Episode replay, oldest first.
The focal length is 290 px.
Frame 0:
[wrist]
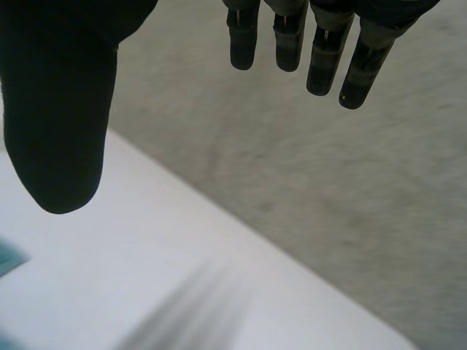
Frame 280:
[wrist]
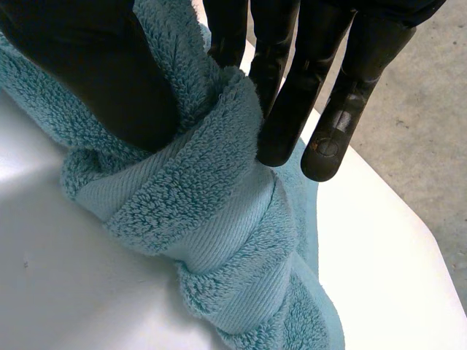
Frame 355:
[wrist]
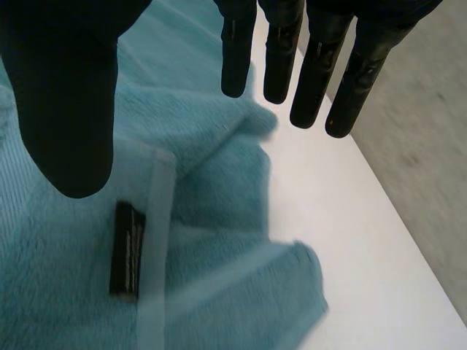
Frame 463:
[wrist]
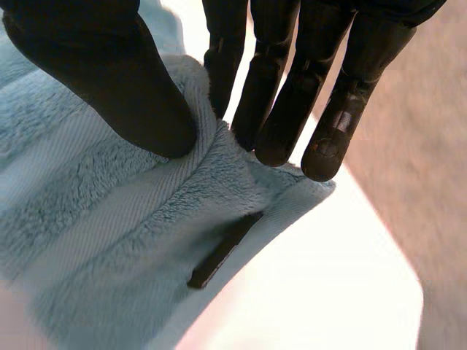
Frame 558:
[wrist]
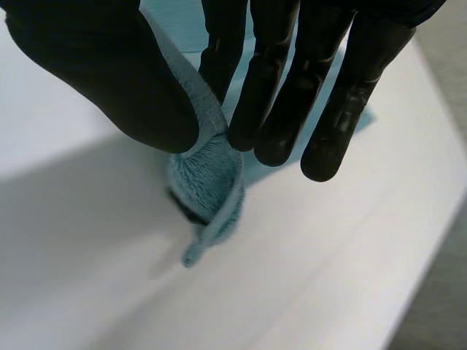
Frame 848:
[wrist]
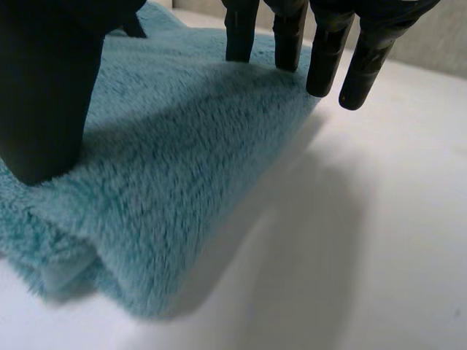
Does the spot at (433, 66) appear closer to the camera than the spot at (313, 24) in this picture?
yep

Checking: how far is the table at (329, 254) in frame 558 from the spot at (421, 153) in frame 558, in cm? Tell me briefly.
32.1 cm

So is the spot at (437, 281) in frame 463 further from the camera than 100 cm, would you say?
nope

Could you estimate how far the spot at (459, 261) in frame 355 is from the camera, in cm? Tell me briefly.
50.2 cm, roughly.

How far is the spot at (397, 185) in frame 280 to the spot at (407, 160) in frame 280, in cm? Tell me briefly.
Just about 6.3 cm.

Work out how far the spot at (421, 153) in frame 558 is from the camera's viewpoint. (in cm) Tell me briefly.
Roughly 50.5 cm from the viewpoint.

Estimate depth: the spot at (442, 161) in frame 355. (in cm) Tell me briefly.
That's 51.4 cm.

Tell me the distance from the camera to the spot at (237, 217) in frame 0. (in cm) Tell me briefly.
It's roughly 72.8 cm from the lens.

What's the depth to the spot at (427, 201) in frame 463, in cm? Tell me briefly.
I'd say 56.7 cm.

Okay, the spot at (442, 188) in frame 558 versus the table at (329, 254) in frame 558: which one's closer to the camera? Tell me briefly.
Looks like the table at (329, 254) in frame 558.

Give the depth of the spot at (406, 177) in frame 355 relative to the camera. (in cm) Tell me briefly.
55.5 cm or so.

